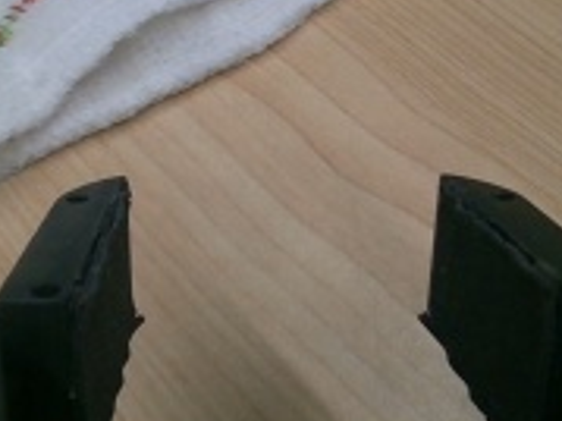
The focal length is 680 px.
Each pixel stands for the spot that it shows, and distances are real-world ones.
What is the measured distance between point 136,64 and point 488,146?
3.39 inches

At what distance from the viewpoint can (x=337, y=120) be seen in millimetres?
165

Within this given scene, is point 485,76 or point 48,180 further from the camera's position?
point 485,76

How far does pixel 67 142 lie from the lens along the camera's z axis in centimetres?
15.1

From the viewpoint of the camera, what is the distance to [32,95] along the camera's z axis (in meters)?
0.143

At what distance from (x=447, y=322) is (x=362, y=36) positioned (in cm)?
10.1

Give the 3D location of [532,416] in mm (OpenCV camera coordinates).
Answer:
(27, 22, 78)

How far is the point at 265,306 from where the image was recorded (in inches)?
5.55

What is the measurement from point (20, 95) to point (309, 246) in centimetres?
7.0

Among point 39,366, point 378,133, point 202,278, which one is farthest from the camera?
point 378,133

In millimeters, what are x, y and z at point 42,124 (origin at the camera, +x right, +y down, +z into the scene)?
(-53, -19, 146)

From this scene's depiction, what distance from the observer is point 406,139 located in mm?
165

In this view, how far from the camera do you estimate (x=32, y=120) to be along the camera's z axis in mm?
142

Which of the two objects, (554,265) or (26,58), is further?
(26,58)

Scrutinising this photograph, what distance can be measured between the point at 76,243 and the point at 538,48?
0.148 m

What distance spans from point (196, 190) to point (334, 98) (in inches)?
1.68

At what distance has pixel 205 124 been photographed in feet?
0.520

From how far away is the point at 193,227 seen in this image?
0.146 meters

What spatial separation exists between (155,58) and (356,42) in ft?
0.174

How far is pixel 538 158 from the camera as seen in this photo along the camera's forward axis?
0.169 m

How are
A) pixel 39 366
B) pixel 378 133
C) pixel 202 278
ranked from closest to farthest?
pixel 39 366 → pixel 202 278 → pixel 378 133

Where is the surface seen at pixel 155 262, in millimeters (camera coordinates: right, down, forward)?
(-26, 11, 141)
